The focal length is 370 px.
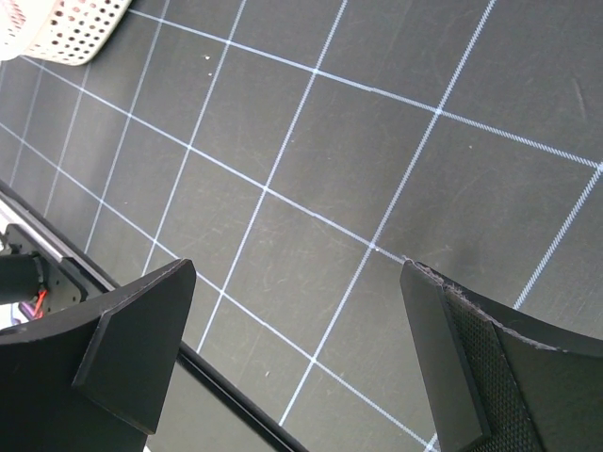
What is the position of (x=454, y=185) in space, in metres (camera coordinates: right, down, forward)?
(0.106, -0.028, 0.256)

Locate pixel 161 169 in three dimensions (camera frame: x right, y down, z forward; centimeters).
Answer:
(-15.1, -6.0, 39.3)

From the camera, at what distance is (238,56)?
0.347 meters

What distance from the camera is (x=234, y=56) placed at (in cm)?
34.9

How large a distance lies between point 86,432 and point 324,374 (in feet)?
0.794

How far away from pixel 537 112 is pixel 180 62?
33.0cm

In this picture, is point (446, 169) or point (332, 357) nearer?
point (446, 169)

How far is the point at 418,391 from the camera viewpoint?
266 millimetres

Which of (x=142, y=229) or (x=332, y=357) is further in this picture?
(x=142, y=229)

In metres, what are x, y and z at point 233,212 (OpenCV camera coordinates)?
(-0.065, -0.012, 0.347)

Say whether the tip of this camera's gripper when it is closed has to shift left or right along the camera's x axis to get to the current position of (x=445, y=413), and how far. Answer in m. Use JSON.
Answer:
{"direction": "right", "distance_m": 0.045}

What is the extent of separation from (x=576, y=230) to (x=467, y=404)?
18.6 cm

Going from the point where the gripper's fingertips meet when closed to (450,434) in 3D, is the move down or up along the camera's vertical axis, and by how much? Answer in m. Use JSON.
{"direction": "down", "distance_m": 0.041}

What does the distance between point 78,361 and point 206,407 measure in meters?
0.322

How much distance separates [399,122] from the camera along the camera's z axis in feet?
0.903

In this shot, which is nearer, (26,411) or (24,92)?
(26,411)

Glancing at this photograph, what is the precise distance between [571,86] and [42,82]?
1.987 feet

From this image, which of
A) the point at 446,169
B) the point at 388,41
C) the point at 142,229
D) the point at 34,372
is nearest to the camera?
the point at 34,372

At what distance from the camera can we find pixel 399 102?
0.902 feet

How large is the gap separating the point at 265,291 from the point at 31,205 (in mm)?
405

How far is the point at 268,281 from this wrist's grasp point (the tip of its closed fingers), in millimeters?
183

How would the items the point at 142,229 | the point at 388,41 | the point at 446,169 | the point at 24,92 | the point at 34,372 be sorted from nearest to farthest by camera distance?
the point at 34,372 → the point at 446,169 → the point at 388,41 → the point at 142,229 → the point at 24,92

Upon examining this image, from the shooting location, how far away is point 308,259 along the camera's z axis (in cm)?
30.9

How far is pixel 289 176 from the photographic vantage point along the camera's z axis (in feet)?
1.047

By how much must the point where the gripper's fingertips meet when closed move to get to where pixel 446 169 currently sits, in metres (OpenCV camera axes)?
(0.104, -0.057, 0.110)

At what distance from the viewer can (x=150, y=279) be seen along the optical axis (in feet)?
0.376

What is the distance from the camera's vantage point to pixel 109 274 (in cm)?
43.2
